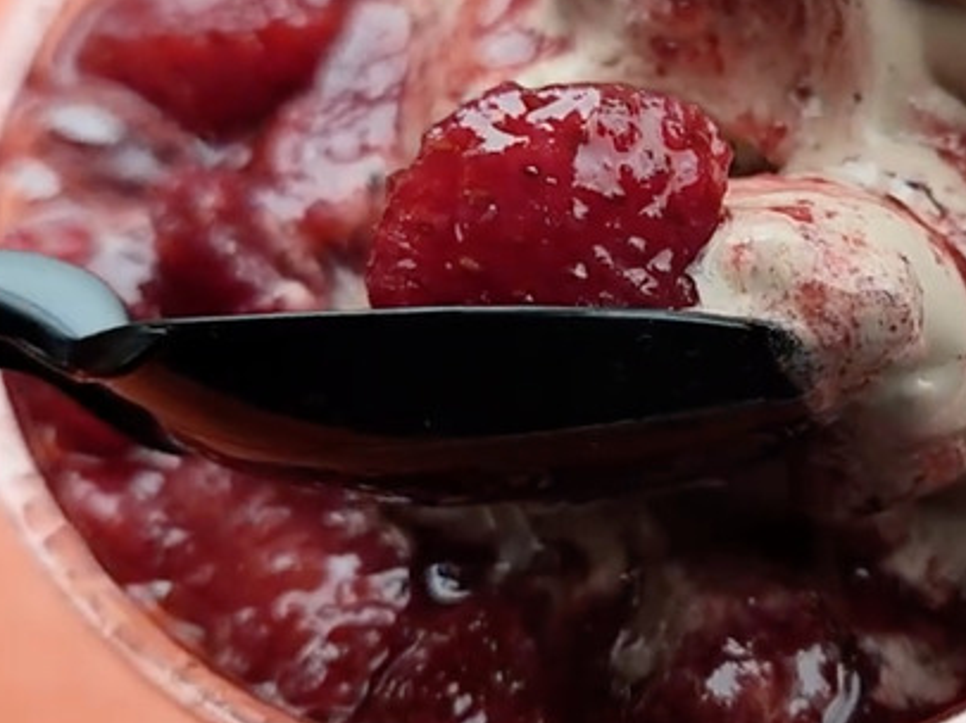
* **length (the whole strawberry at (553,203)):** 0.02 metres.
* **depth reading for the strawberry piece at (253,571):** 0.21 metres.
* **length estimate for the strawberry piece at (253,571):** 0.03 metres.
